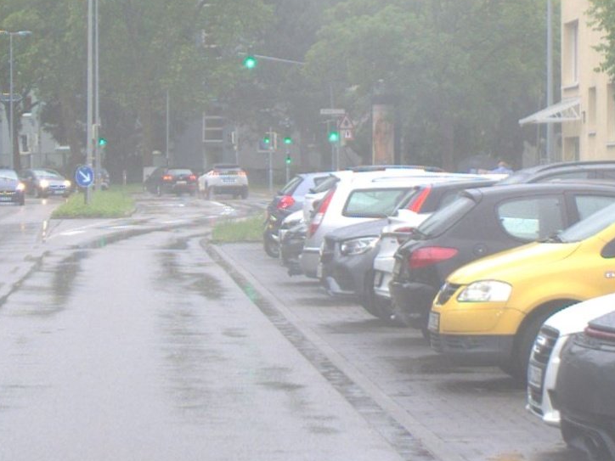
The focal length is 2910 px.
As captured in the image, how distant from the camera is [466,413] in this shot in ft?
61.1

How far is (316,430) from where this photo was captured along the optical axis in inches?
682

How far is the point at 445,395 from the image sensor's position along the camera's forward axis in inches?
788

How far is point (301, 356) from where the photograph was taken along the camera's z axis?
23.9 m

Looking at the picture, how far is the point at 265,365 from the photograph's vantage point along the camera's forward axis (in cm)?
2285

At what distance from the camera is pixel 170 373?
21654 mm
